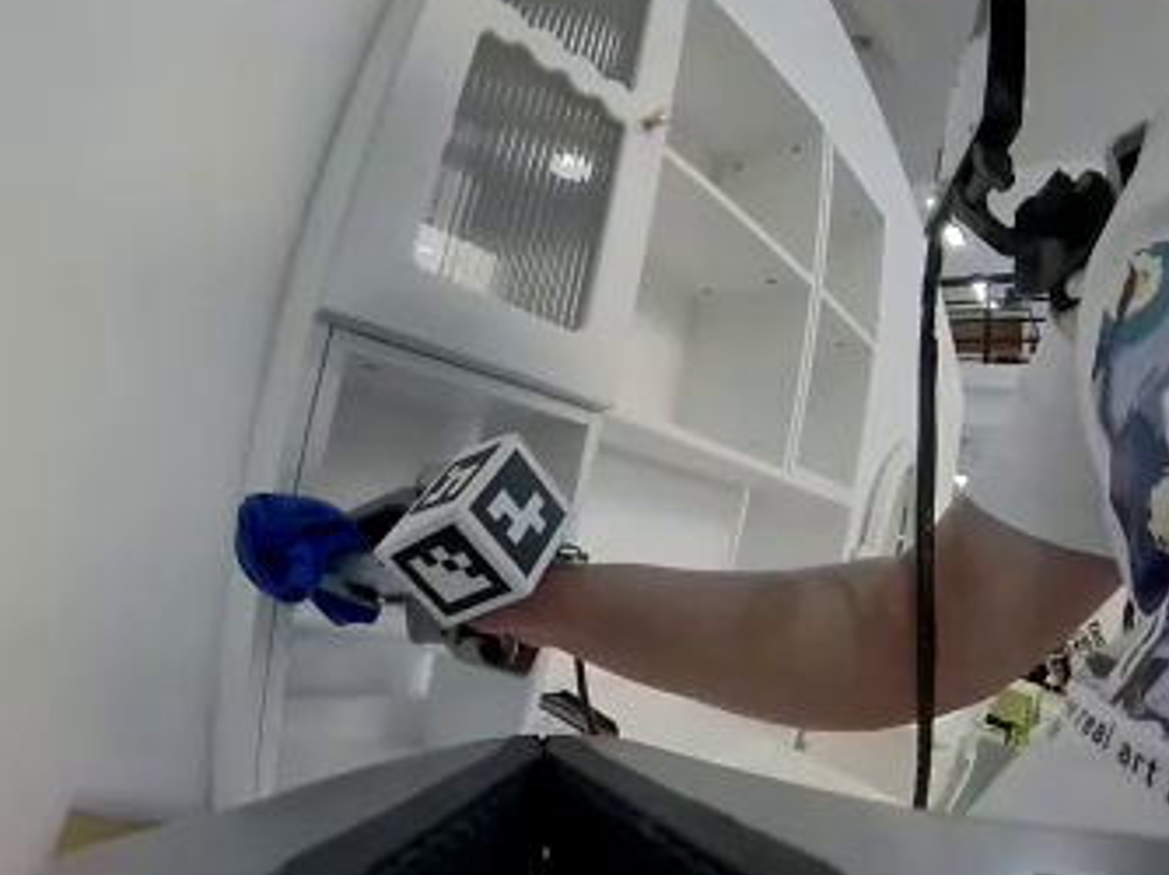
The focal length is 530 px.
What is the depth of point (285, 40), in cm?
48.5
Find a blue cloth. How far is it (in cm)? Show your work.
Pixel: (292, 537)
Edge pixels: (293, 603), (330, 504)
Size in pixels = √((330 − 293)² + (603 − 504)²) = 106 px
Physical size ≈ 7.0 cm
Depth = focal length × physical size / size in pixels = 530 × 7.0 / 106 = 35.0 cm
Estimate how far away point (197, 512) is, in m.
0.519
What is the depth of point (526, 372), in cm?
46.0
